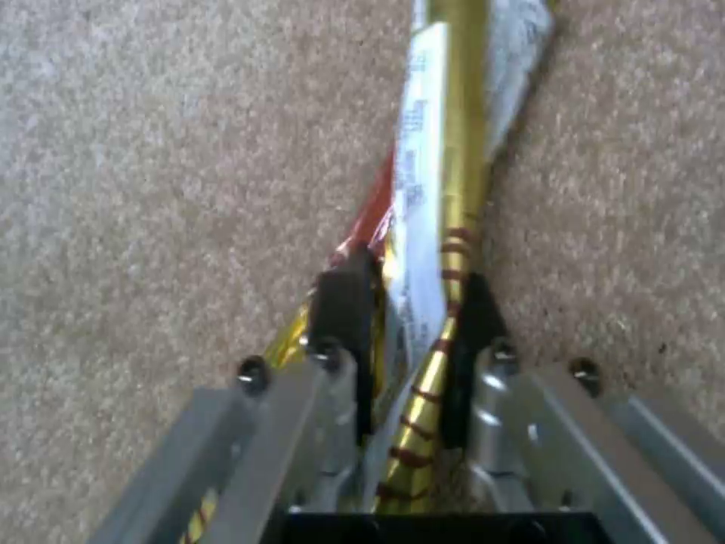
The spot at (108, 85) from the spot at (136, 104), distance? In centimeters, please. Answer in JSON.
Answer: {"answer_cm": 2.0}
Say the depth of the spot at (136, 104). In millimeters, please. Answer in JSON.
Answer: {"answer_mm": 163}
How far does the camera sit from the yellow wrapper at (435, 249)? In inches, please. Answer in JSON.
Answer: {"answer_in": 3.9}
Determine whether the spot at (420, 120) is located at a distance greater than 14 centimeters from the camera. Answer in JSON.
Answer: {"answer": false}
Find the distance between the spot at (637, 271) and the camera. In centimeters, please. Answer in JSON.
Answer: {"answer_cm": 11.3}
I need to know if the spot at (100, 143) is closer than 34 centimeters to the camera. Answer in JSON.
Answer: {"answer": true}
